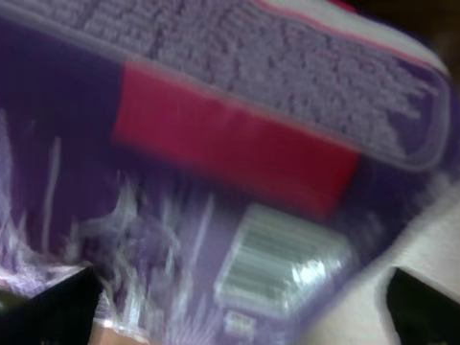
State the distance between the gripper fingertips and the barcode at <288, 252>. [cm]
3.2
